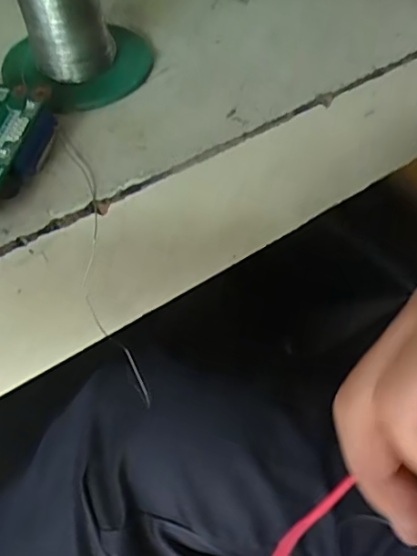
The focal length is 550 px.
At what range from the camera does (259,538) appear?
33.7 centimetres

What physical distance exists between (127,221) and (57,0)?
0.094 meters

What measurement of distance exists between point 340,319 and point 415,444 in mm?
456

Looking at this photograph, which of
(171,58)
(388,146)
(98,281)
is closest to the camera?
(98,281)

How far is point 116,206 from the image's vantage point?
22.7cm

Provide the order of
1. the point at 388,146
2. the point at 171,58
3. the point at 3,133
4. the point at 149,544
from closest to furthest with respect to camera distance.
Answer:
the point at 3,133 < the point at 171,58 < the point at 388,146 < the point at 149,544

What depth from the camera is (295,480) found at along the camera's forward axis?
0.329m

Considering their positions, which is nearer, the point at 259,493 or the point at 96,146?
the point at 96,146

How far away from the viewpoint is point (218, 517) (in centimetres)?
33.6

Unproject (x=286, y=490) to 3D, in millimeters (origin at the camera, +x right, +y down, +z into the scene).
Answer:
(48, 131, 330)

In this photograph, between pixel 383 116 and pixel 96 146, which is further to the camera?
pixel 383 116

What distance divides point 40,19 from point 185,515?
27.9 centimetres

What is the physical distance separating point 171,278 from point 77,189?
72mm

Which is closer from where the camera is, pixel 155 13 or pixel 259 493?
pixel 155 13

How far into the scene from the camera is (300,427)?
13.38 inches

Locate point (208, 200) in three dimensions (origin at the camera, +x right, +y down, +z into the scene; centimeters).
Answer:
(0.1, -3.6, 25.8)

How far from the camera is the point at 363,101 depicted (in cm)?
27.2

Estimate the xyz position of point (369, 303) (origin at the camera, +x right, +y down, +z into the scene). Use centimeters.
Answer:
(17.2, 2.8, 57.0)

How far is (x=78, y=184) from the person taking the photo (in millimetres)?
230

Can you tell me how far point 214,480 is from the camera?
0.334 metres

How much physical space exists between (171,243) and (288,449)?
157 mm

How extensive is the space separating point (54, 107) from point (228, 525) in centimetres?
25.6

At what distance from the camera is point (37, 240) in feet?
0.712
